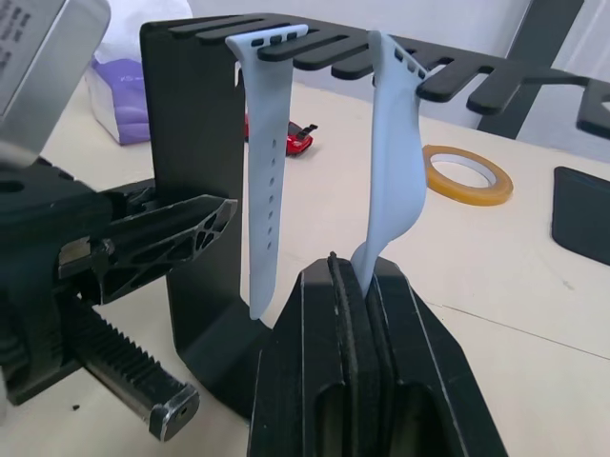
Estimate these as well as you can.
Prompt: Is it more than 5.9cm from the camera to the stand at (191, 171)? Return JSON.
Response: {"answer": true}

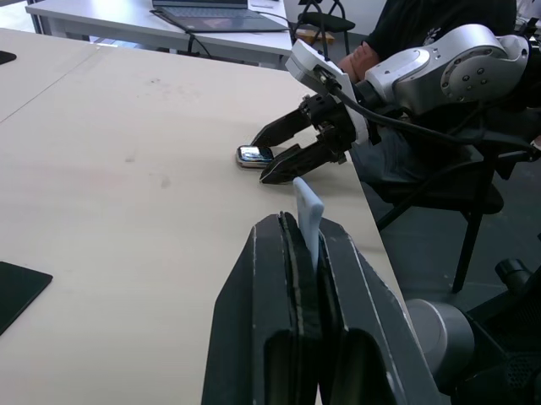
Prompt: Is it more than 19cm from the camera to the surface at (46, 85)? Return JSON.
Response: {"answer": true}

